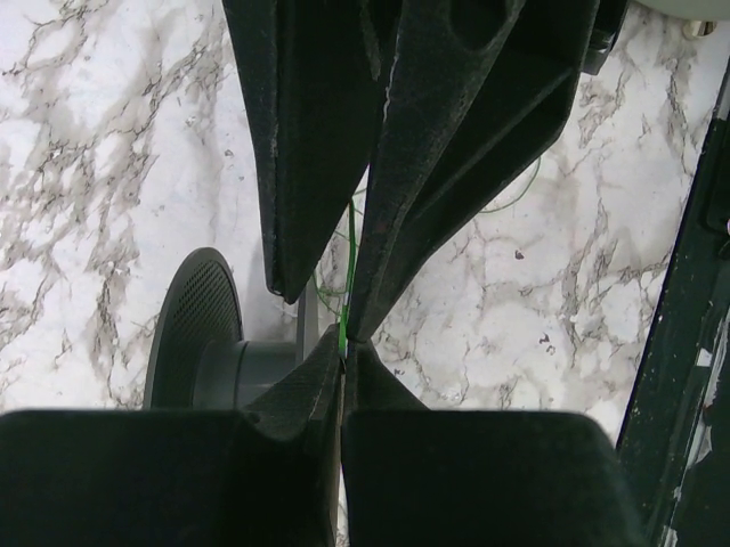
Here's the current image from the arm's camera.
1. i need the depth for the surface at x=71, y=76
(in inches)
I'd estimate 15.5 inches.
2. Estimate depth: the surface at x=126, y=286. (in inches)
Somewhere near 15.0 inches.
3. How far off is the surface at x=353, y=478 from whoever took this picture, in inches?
1.2 inches or so.
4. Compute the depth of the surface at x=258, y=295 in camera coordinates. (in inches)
The camera is 15.3 inches from the surface at x=258, y=295.
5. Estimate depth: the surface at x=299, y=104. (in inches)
Its depth is about 3.6 inches.
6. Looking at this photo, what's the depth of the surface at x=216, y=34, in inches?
I'd say 16.0 inches.
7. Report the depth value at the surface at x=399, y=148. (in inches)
3.1 inches.
